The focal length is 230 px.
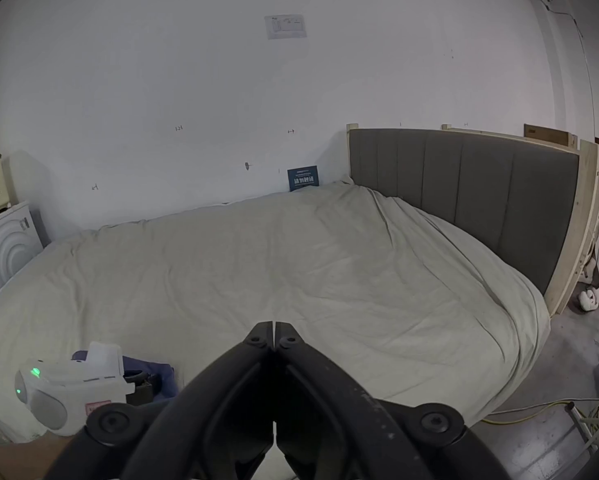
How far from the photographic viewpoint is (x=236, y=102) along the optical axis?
105.6cm

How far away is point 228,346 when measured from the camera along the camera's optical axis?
0.378 metres

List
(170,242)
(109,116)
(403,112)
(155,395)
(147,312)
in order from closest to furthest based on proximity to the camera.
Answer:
(155,395) < (147,312) < (170,242) < (109,116) < (403,112)

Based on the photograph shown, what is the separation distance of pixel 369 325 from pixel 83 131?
166.5 cm

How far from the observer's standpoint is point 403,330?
37.3 cm

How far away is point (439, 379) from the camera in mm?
276

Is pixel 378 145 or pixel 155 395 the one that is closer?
pixel 155 395

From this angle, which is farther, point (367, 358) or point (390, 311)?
point (390, 311)

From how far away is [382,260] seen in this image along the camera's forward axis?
0.560 meters

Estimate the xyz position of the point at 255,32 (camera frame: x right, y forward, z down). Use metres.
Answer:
(-0.213, 0.899, -1.115)

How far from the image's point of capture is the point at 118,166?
1.017 m

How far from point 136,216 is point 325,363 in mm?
1471

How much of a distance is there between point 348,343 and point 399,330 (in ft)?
0.318

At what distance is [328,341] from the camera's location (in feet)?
1.238

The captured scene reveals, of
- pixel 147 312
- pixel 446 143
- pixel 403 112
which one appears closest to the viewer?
pixel 147 312

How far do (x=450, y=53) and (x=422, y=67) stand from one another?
0.387 metres

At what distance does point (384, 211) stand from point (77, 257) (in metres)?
1.291

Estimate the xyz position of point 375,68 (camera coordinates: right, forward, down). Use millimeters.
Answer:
(495, 1122, -1033)

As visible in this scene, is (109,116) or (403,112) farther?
(403,112)

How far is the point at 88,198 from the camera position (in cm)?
102.6

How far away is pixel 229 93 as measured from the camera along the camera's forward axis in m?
1.025

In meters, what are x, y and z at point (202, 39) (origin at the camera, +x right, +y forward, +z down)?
(-0.496, 0.850, -1.065)

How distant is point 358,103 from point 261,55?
0.627m
